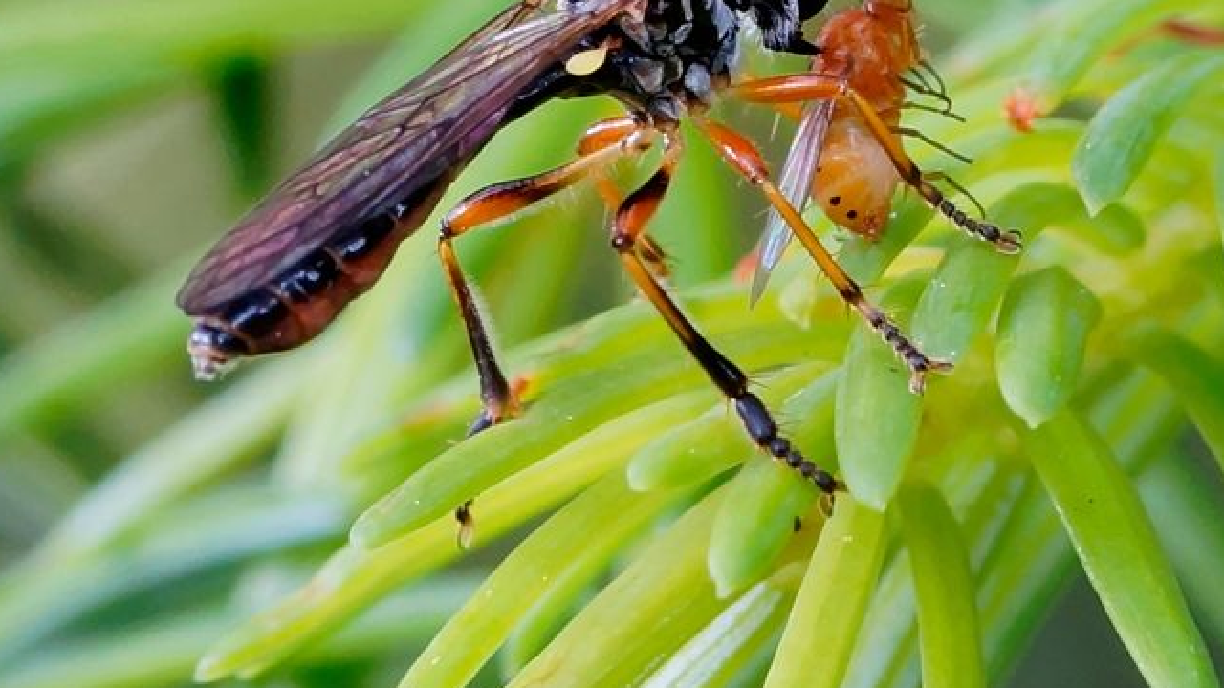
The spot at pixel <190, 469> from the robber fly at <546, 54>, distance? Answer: It comes to 0.4 inches.
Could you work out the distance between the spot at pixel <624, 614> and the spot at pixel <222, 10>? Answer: Around 0.8 inches, point to point.
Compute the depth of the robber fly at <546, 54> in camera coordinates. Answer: Roughly 2.3 inches from the viewpoint.
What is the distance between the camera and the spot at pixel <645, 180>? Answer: Maybe 2.4 inches.
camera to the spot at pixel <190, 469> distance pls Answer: Approximately 2.4 inches.
